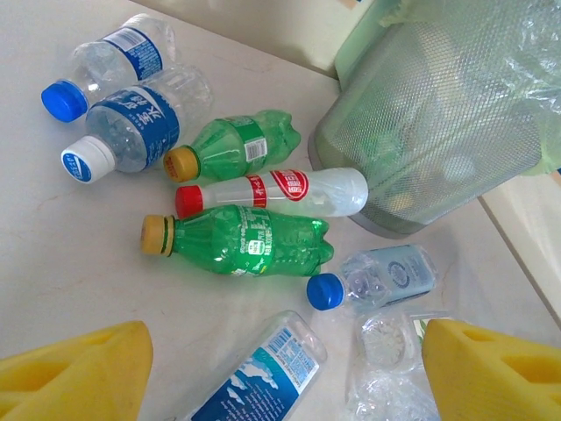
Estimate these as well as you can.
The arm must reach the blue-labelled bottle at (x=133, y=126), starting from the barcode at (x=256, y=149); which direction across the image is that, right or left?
left

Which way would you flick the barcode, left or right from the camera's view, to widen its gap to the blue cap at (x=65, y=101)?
right

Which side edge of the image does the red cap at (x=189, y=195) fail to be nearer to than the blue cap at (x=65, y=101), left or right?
left

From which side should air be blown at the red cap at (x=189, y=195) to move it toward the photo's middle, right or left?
left

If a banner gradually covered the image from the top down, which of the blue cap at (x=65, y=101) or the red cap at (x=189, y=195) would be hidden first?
the blue cap

